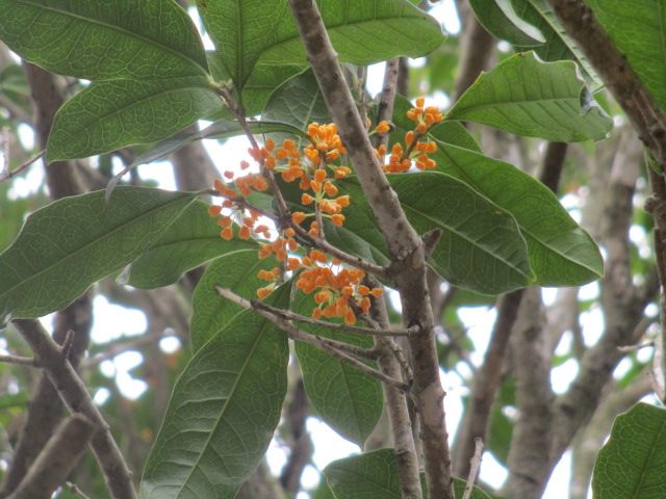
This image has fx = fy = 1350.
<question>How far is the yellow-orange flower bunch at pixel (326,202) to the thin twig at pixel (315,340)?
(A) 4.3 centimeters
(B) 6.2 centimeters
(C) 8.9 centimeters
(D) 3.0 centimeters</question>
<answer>B</answer>
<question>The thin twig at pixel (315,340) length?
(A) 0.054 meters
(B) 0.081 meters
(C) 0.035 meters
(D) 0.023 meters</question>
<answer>B</answer>
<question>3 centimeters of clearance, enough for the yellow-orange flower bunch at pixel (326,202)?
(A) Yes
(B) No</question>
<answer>B</answer>
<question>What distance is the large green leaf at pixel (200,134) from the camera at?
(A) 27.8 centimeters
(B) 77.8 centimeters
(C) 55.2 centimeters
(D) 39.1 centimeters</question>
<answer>C</answer>
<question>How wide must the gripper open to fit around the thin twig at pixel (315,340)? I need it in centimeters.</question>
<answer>0.3 centimeters</answer>
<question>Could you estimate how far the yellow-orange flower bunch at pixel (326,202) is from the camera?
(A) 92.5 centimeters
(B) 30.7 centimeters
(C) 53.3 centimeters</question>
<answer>C</answer>
